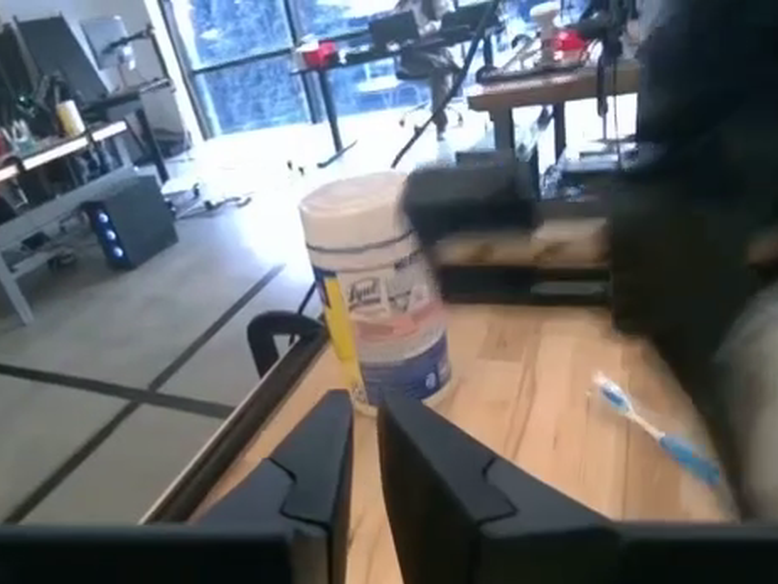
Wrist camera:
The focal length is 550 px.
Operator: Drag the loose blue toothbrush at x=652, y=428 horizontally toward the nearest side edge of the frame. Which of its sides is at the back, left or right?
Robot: left
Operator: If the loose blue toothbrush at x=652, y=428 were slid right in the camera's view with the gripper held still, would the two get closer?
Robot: no
